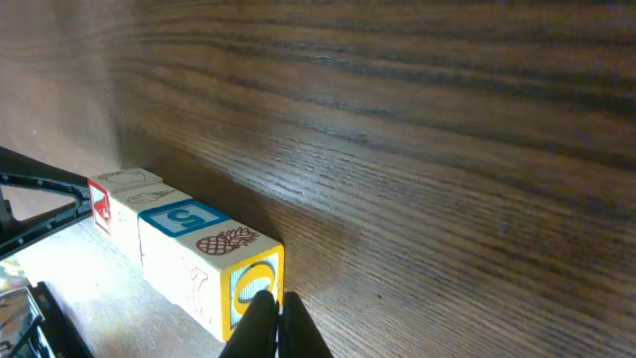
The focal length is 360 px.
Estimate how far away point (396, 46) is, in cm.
9.3
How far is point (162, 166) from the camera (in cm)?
19.7
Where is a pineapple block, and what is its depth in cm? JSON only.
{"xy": [212, 261], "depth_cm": 12.4}
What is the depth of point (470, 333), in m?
0.093
